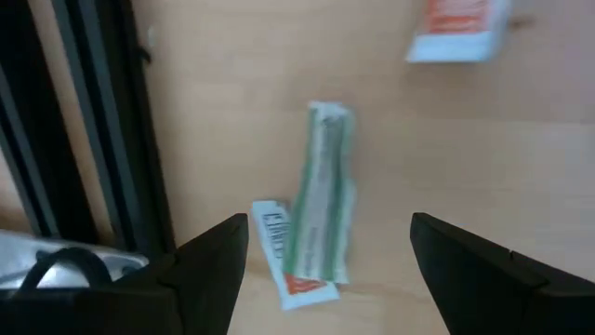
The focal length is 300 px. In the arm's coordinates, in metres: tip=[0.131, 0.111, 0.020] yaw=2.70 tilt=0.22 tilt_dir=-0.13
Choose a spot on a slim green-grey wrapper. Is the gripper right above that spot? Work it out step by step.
Slim green-grey wrapper: pixel (321, 190)
Going straight down, the gripper lands at: (337, 180)
Error right in the image ≈ -0.008 m
Error up in the image ≈ -0.005 m
Image right, in the arm's axes = (cos(yaw), sin(yaw)) = (cos(2.70), sin(2.70)) = (-0.904, 0.427)
Image up, in the arm's axes = (-sin(yaw), cos(yaw)) = (-0.427, -0.904)
Move = error right × image right + error up × image up = -0.008 × (-0.904, 0.427) + (-0.005) × (-0.427, -0.904) = (0.009, 0.001) m
Goal = tip + move = (0.131, 0.111) + (0.009, 0.001) = (0.140, 0.112) m
Length of the move = √(0.009² + 0.001²) = 0.009 m
Lined up (within 0.02 m)? 0.009 < 0.02, so yes
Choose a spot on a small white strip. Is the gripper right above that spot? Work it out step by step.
Small white strip: pixel (280, 251)
Going straight down, the gripper lands at: (337, 180)
Error right in the image ≈ -0.028 m
Error up in the image ≈ -0.042 m
Image right, in the arm's axes = (cos(yaw), sin(yaw)) = (cos(2.70), sin(2.70)) = (-0.904, 0.427)
Image up, in the arm's axes = (-sin(yaw), cos(yaw)) = (-0.427, -0.904)
Move = error right × image right + error up × image up = -0.028 × (-0.904, 0.427) + (-0.042) × (-0.427, -0.904) = (0.043, 0.026) m
Goal = tip + move = (0.131, 0.111) + (0.043, 0.026) = (0.174, 0.137) m
Length of the move = √(0.043² + 0.026²) = 0.050 m
Lined up (within 0.02 m)? 0.050 ≥ 0.02, so no
